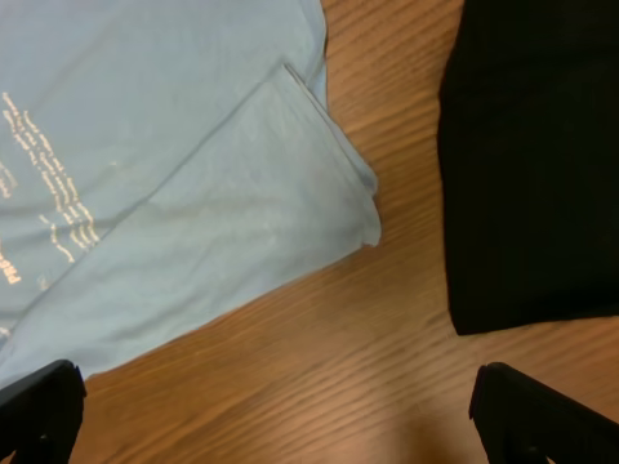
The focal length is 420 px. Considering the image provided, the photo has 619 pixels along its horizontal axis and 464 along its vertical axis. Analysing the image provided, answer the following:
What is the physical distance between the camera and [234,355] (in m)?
0.36

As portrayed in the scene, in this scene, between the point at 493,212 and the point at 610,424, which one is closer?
the point at 610,424

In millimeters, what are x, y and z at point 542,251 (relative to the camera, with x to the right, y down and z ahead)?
(175, 15, 328)

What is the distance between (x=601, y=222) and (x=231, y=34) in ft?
1.01

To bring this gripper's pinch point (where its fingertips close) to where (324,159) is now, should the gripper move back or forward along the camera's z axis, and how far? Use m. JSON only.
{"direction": "forward", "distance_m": 0.229}

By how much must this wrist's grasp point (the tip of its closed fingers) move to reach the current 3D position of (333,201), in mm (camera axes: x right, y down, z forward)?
(25, -58, 232)

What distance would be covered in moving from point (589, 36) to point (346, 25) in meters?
0.17

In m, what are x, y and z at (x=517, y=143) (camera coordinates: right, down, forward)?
(0.150, -0.064, 0.314)

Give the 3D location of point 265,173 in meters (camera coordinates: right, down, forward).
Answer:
(-0.036, -0.046, 0.329)

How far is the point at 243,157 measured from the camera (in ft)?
1.08

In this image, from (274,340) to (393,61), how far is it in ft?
0.79

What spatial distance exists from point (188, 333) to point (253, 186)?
142 mm

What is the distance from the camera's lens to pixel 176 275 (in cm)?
34.8

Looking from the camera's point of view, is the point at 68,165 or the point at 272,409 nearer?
the point at 68,165

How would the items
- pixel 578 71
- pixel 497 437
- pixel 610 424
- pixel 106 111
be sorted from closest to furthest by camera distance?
pixel 610 424 < pixel 497 437 < pixel 578 71 < pixel 106 111

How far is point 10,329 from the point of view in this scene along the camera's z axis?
0.37m

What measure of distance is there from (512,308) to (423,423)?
123mm

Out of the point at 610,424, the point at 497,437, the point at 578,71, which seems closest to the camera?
the point at 610,424

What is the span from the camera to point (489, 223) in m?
0.33

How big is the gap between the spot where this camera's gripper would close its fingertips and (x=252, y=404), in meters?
0.30

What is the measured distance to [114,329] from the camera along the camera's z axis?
0.36 meters

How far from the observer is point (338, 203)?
1.071ft

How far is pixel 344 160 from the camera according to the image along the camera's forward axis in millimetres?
322

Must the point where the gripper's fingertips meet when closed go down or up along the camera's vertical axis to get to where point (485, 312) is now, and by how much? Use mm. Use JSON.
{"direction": "down", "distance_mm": 28}

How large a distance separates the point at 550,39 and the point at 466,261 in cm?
16.5

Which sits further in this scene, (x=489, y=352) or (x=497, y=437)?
(x=489, y=352)

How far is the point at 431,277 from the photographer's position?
0.34 meters
